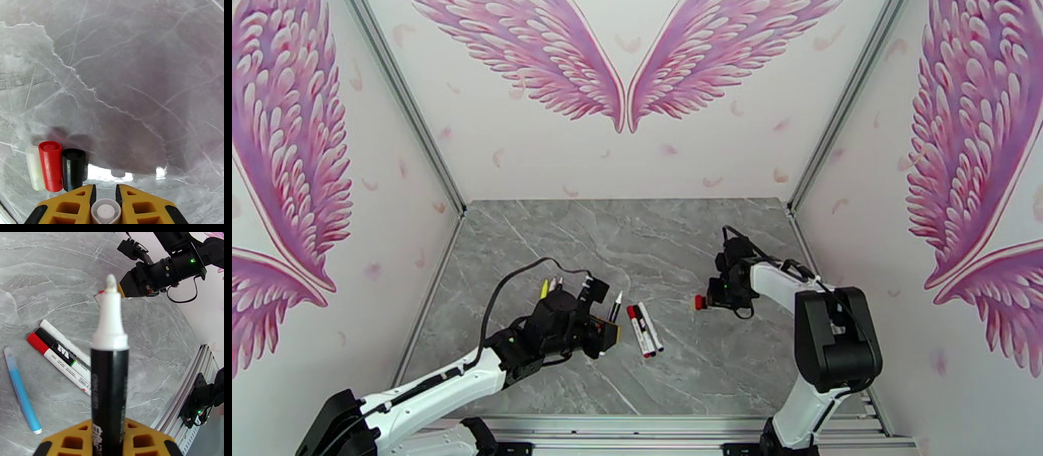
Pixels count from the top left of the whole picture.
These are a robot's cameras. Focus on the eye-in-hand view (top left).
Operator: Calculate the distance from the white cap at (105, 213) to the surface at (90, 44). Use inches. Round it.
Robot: 4 inches.
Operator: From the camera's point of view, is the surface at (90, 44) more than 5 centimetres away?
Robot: Yes.
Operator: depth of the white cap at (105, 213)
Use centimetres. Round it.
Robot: 6 centimetres.
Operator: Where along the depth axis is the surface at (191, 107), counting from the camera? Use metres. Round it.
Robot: 0.09 metres.
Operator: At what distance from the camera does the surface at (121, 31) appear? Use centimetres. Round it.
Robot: 9 centimetres.
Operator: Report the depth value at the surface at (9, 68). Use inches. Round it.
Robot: 4 inches.
